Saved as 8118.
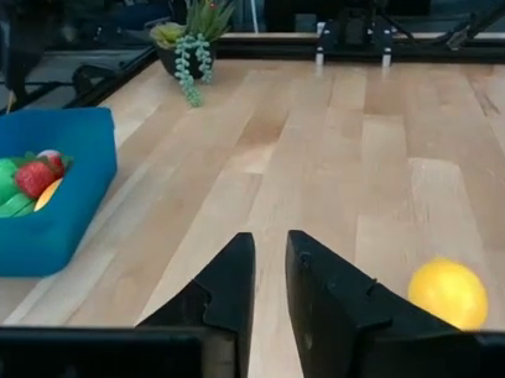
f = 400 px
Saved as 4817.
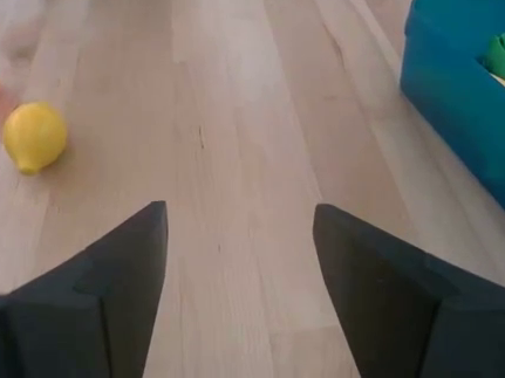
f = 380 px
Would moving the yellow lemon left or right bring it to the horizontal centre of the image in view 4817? right
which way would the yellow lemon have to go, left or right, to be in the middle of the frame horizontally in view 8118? left
